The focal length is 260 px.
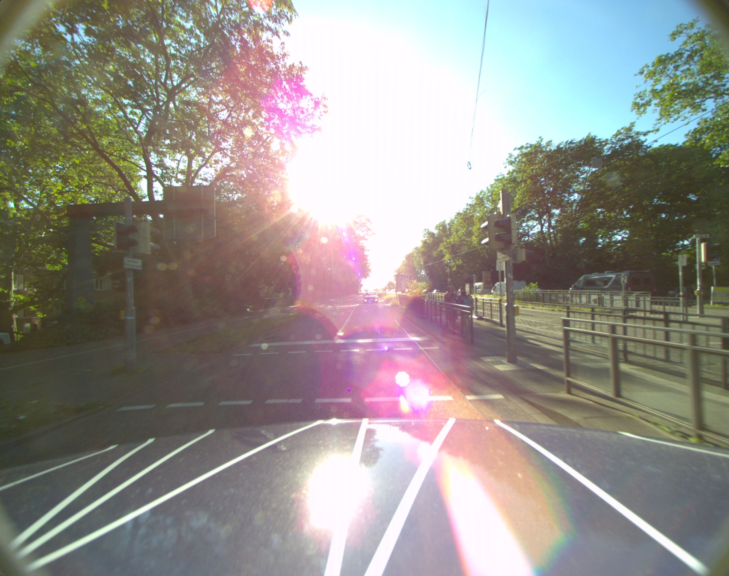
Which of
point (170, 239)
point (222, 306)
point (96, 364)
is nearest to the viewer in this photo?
point (96, 364)

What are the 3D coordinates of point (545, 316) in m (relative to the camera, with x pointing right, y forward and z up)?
(10.08, 14.38, -1.46)

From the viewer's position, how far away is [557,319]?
522 inches

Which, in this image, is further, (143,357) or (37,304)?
(37,304)

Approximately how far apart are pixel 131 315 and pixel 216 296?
26.9ft

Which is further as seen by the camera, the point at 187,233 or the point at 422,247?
the point at 422,247

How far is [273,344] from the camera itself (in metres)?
8.91

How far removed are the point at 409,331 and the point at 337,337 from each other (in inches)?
118

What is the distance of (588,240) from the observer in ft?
92.8

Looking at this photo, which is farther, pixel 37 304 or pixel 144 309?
pixel 37 304

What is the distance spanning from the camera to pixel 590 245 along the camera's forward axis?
27806mm

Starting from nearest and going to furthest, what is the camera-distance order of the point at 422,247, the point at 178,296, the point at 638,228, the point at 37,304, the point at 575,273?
1. the point at 178,296
2. the point at 37,304
3. the point at 575,273
4. the point at 638,228
5. the point at 422,247

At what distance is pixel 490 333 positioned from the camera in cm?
923

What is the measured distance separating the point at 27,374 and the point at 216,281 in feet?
36.2

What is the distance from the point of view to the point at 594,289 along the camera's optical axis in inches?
865

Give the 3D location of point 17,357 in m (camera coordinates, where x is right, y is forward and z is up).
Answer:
(-9.71, 7.12, -1.84)

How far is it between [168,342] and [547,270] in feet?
139

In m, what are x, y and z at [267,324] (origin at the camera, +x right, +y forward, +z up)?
(-5.03, 13.06, -1.69)

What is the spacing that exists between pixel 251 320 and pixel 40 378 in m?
9.79

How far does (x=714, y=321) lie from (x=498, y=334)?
10330mm

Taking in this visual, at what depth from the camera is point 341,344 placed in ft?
27.2

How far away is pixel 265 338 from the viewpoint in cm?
980

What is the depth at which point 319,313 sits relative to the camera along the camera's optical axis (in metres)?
20.2
